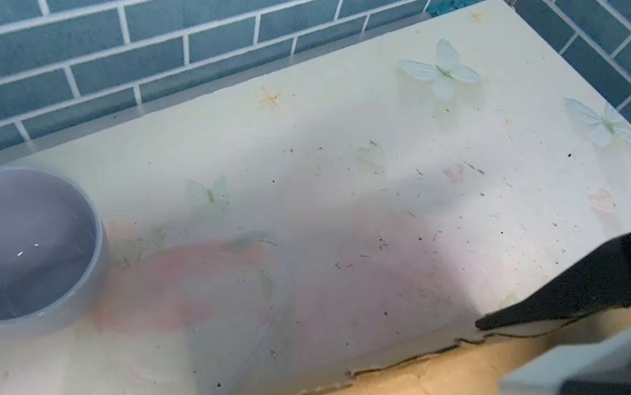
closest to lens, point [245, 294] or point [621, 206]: point [245, 294]
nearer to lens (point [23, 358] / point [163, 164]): point [23, 358]
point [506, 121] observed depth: 22.1 inches
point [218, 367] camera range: 11.7 inches
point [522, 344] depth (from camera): 7.0 inches
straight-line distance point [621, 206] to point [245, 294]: 19.3 inches
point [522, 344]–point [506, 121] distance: 17.3 inches
